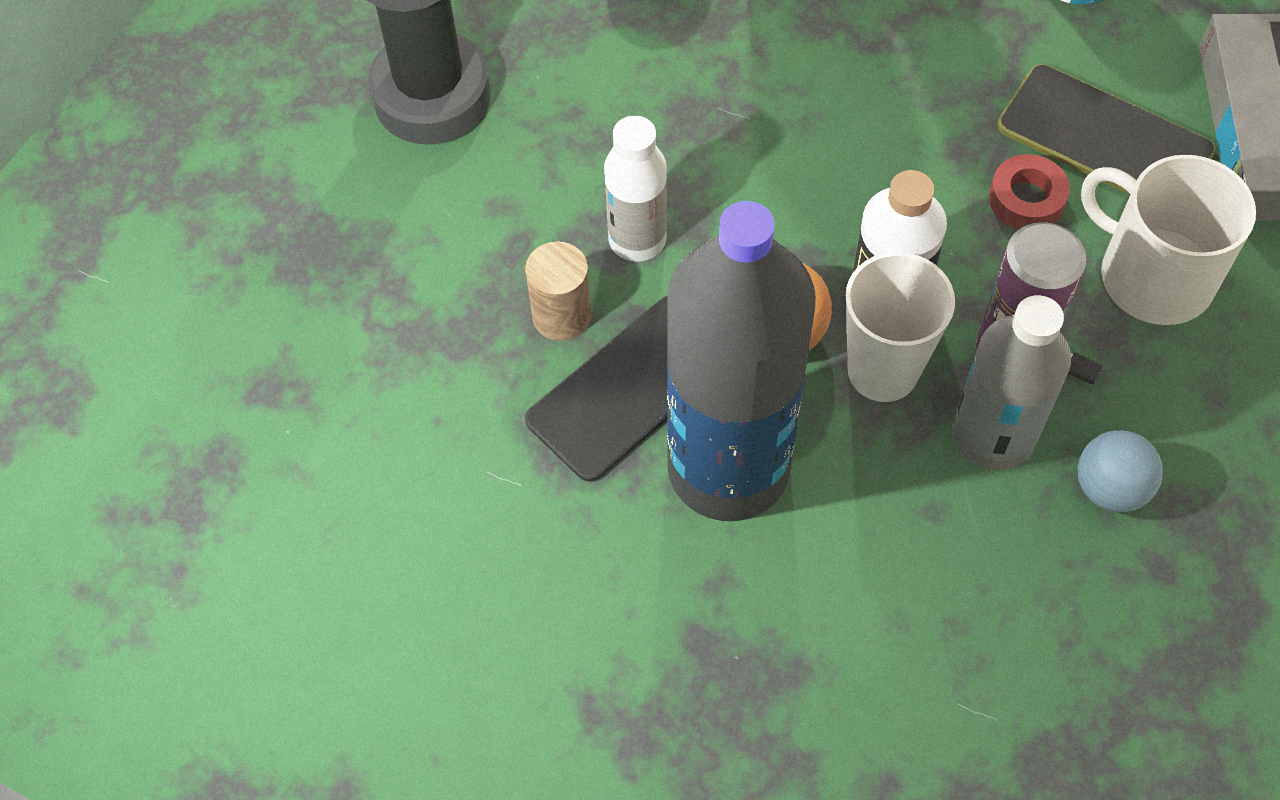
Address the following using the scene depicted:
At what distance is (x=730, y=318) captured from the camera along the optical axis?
95.4 cm

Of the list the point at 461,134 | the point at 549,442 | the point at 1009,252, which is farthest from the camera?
the point at 461,134

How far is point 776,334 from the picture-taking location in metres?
0.964

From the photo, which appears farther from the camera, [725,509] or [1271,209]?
[1271,209]

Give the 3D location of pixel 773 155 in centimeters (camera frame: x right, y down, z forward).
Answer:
(10.6, -19.3, 132.1)

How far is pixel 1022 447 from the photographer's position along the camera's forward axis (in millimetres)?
1163

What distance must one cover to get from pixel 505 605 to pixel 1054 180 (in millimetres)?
532

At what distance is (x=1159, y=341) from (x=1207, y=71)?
0.254m

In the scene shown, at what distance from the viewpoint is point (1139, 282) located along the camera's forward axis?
1.213 m

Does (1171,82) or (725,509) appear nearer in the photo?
(725,509)

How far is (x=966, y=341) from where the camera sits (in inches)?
48.82

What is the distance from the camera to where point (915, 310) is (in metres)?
1.194

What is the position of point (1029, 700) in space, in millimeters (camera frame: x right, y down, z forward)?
(260, 200, 1113)

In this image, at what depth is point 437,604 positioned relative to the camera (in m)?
1.151

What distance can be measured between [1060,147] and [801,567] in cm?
41.1

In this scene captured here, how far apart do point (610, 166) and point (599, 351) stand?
0.137 m

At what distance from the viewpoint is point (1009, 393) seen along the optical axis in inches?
43.03

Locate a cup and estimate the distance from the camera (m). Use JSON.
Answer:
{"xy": [894, 313], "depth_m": 1.208}

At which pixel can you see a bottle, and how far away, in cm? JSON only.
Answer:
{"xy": [736, 366], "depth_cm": 97.5}
